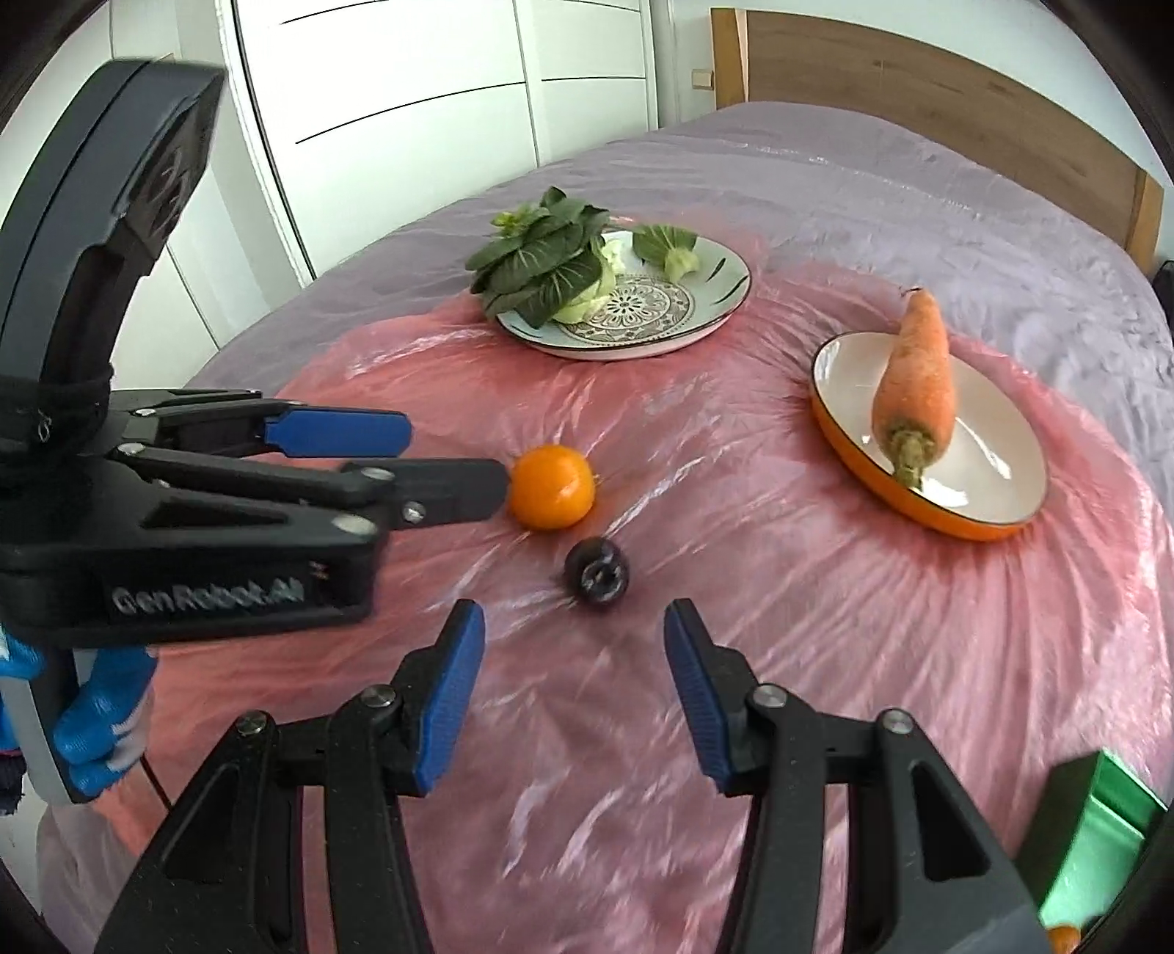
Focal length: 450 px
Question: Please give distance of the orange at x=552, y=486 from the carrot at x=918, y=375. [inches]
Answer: They're about 7.5 in apart.

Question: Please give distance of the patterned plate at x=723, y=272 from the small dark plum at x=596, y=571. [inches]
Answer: They're about 10.6 in apart.

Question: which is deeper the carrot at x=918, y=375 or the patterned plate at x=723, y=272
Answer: The patterned plate is farther.

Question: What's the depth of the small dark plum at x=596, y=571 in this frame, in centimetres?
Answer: It's 16.6 cm away.

